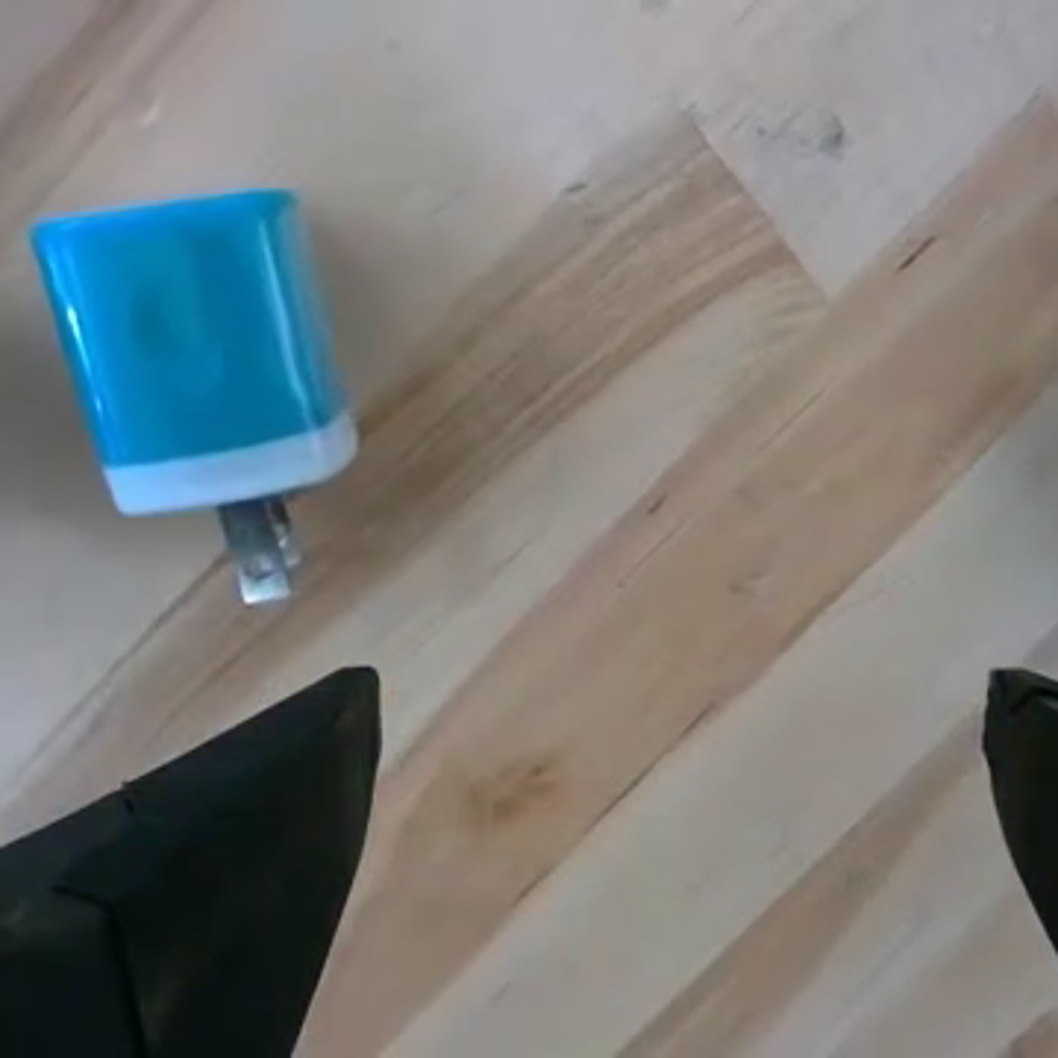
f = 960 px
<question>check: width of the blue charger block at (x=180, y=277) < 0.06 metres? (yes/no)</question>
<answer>yes</answer>
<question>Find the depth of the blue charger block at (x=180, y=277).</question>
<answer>The depth is 0.104 metres.</answer>
